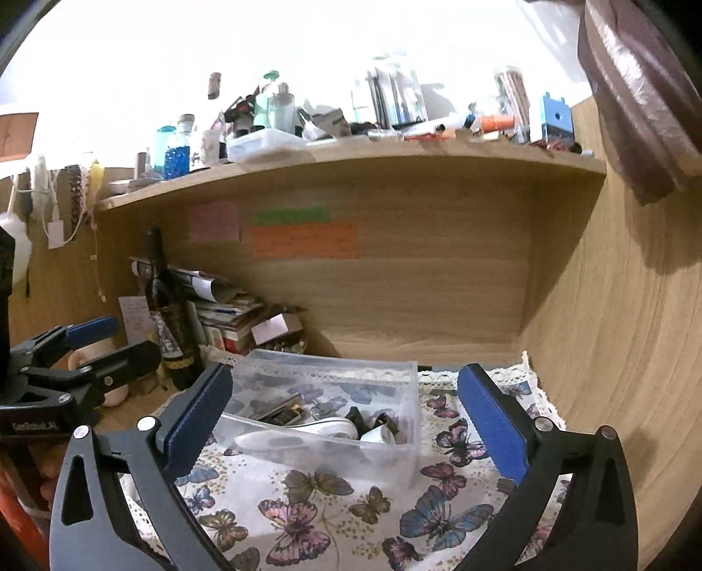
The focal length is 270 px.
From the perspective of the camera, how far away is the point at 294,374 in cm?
45.7

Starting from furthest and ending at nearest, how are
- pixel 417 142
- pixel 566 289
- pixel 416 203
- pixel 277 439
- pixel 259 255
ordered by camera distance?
pixel 259 255, pixel 416 203, pixel 566 289, pixel 277 439, pixel 417 142

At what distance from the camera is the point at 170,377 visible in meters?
0.446

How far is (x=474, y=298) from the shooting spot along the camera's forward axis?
44.8 cm

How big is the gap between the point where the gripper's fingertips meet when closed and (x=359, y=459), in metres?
0.173

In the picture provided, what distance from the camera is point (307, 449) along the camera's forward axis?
0.817ft

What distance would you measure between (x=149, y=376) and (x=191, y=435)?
0.533 m

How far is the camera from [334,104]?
0.415 metres

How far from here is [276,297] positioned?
534 millimetres

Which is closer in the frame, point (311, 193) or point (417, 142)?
point (417, 142)

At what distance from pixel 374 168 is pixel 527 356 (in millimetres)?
365

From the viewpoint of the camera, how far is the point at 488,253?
420 millimetres

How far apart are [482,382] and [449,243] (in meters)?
0.385

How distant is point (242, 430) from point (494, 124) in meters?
0.435

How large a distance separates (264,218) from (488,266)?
42.3 centimetres

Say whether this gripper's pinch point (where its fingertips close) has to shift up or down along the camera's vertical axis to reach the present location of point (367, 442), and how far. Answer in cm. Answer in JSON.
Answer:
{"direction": "down", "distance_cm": 10.9}

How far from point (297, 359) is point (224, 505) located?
24.7 centimetres

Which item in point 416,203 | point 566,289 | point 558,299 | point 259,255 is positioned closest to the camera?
point 566,289

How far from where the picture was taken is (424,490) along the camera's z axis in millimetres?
229

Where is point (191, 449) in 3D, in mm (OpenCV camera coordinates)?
(-50, 52, 67)

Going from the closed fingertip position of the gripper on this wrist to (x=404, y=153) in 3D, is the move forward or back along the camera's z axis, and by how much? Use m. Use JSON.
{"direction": "forward", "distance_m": 0.088}

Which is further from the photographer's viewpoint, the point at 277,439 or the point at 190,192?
the point at 190,192

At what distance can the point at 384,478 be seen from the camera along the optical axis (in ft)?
0.798

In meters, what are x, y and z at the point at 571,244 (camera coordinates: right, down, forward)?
(0.301, -0.062, 0.262)

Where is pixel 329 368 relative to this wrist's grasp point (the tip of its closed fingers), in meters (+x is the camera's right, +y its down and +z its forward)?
(-0.024, 0.084, 0.285)

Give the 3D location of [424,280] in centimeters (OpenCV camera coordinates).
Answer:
(14.2, -1.9, 46.1)

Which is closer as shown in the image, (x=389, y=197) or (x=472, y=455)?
(x=472, y=455)
